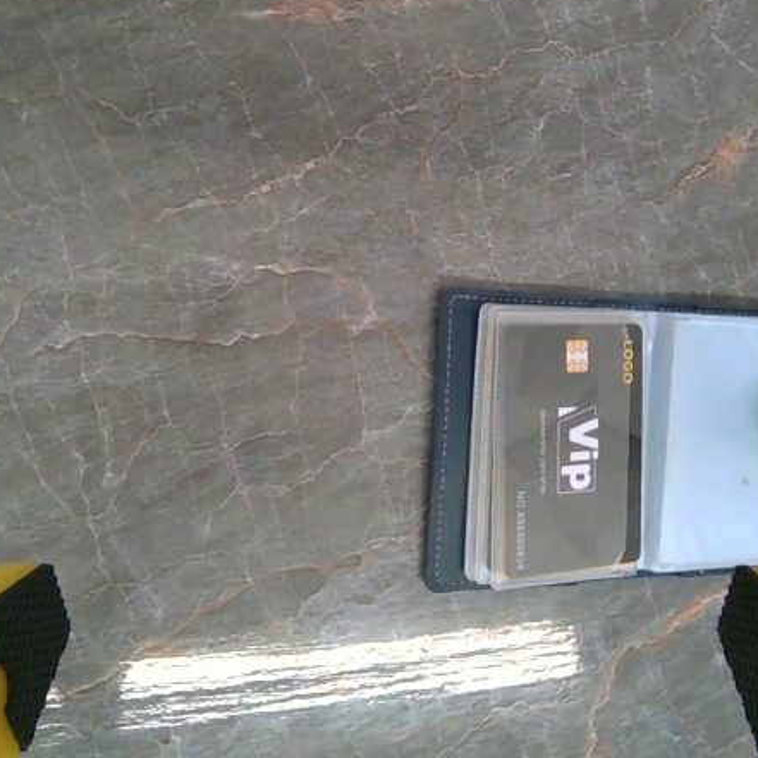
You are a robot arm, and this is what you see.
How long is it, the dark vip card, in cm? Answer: 8.6 centimeters
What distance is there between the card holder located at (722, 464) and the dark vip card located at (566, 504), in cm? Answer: 6.7 centimeters
